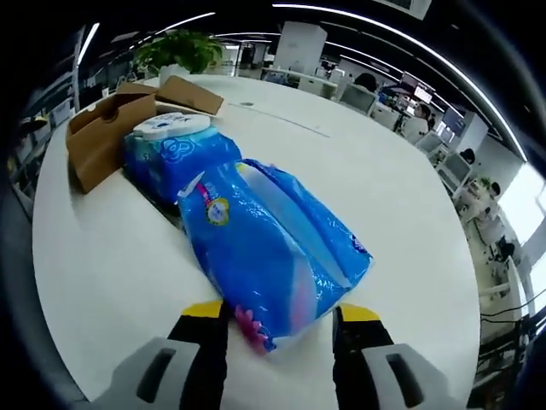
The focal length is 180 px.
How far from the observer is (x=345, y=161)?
1.003 feet

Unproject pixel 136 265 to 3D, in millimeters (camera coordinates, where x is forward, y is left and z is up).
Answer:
(116, 125, -39)

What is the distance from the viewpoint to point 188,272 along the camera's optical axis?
0.127 metres

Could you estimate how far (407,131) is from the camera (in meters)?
1.911

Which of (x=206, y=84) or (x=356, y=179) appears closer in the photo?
(x=356, y=179)

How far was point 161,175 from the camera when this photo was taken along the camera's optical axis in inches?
5.24

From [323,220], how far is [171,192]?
0.124 metres

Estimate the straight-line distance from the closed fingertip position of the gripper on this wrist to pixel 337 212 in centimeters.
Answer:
11.8

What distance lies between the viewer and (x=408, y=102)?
203.8cm

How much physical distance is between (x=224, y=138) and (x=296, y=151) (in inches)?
5.75

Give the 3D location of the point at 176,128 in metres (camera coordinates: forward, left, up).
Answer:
(0.131, 0.098, 0.085)

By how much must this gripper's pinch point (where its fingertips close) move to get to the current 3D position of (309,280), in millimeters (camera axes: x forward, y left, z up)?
(-43, -2, 25)

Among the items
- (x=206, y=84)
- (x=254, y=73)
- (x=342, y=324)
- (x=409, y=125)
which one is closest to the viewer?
(x=342, y=324)

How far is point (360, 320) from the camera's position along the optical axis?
7.7 cm

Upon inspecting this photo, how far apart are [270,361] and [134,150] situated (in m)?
0.244

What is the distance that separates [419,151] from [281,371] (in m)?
0.997

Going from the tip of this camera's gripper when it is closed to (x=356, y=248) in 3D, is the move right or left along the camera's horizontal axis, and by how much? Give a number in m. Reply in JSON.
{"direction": "right", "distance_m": 0.036}

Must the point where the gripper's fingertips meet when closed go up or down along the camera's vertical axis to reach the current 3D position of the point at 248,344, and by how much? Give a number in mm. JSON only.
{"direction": "down", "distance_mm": 32}

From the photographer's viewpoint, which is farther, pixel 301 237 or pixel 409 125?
pixel 409 125

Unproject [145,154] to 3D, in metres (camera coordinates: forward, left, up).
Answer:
(0.137, 0.140, 0.068)

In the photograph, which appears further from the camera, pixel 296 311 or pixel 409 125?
pixel 409 125

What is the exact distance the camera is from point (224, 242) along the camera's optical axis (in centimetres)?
10.2

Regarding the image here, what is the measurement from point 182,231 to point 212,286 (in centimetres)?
6.1

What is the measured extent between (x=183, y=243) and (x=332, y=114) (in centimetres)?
63.3

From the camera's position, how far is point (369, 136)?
48.8 centimetres

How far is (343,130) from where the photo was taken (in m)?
0.442

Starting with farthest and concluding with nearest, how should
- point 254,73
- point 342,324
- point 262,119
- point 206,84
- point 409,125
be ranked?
point 254,73 → point 409,125 → point 206,84 → point 262,119 → point 342,324
